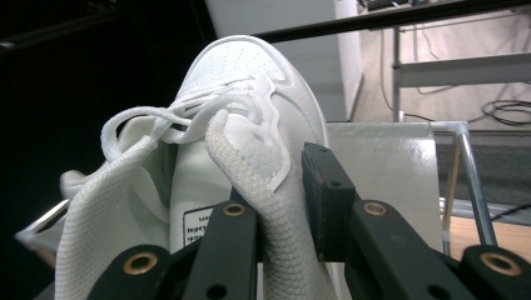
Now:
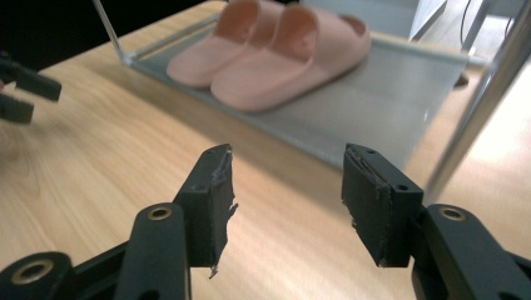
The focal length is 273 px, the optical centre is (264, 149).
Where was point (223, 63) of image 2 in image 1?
out of view
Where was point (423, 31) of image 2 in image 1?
[356, 104]
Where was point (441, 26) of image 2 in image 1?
[368, 95]
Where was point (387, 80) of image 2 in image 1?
hidden
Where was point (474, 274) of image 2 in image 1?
on the gripper
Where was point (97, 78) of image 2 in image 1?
out of view
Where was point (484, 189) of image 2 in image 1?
out of view
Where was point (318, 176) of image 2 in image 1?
out of view
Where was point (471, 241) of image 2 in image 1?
on the gripper
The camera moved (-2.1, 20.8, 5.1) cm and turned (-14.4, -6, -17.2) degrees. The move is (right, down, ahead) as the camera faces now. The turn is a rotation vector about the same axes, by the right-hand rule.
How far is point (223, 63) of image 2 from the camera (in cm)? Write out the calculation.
In image 1: out of view, so can't triangulate
Depth by eye: about 36.0 cm
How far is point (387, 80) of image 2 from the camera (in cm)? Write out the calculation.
In image 1: hidden, so can't triangulate
Depth by eye: about 34.5 cm
